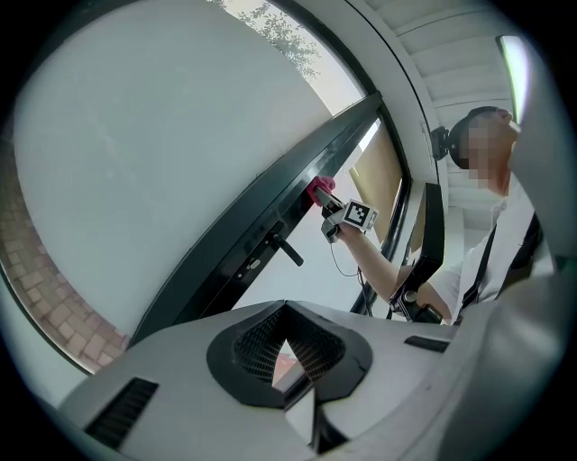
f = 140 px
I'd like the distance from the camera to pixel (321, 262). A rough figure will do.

about 56 cm

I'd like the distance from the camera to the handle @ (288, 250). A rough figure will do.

about 36 cm

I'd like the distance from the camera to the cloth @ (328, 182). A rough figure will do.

about 42 cm

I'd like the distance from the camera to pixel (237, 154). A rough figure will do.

about 33 cm

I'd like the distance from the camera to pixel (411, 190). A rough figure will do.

about 113 cm

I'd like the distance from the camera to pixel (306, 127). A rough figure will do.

about 44 cm

